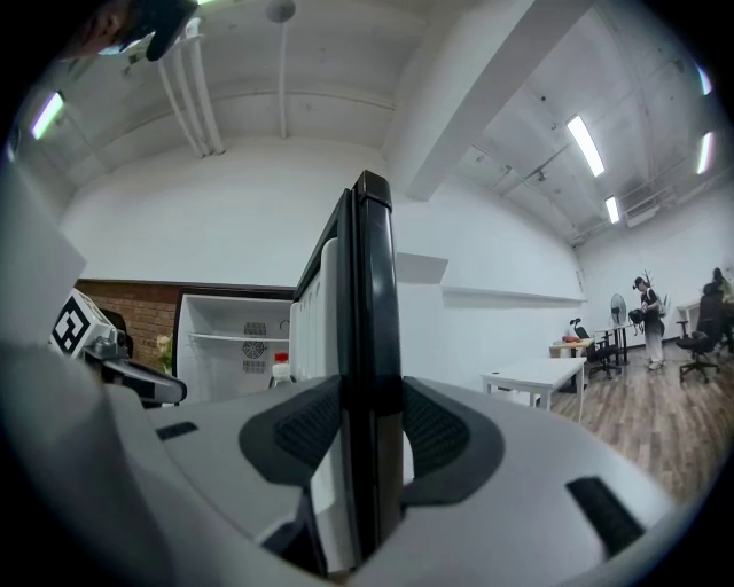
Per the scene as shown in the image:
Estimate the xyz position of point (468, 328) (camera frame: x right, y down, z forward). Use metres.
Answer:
(0.811, 0.304, 1.333)

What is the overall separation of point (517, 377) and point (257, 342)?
159.8 centimetres

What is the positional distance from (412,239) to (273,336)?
995mm

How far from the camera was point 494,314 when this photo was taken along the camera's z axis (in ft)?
4.819

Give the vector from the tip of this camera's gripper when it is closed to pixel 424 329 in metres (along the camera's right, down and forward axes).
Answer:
(0.375, 0.206, 1.056)

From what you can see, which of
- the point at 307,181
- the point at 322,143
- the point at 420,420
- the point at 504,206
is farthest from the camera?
the point at 504,206

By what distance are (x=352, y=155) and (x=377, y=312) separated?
2044 millimetres

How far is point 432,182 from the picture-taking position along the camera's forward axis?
1.111 meters

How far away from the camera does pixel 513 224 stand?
6.436ft

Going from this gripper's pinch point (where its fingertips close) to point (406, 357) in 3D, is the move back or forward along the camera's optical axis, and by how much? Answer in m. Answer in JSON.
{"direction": "forward", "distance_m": 0.972}

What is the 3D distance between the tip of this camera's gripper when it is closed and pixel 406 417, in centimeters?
4.1

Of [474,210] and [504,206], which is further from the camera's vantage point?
[504,206]

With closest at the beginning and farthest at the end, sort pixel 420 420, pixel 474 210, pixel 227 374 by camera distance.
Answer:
1. pixel 420 420
2. pixel 227 374
3. pixel 474 210

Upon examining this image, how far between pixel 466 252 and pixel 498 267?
491mm

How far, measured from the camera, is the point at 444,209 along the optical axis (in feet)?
4.968

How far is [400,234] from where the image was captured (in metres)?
1.114

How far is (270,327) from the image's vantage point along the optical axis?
633 mm

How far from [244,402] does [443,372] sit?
131.9 cm

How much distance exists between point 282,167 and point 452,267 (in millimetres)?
1750

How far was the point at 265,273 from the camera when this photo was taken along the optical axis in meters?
1.032

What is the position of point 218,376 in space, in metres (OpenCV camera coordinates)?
(-0.600, 0.330, 0.506)

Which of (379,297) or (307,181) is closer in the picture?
(379,297)

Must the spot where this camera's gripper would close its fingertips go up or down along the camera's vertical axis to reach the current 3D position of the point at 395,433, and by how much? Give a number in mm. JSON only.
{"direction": "down", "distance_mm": 42}

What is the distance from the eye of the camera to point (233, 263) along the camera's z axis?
0.982 meters

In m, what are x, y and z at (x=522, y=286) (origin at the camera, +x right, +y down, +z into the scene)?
(1.792, -0.075, 1.683)

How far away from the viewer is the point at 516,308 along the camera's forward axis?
1.604m

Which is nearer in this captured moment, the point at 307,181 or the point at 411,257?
the point at 411,257
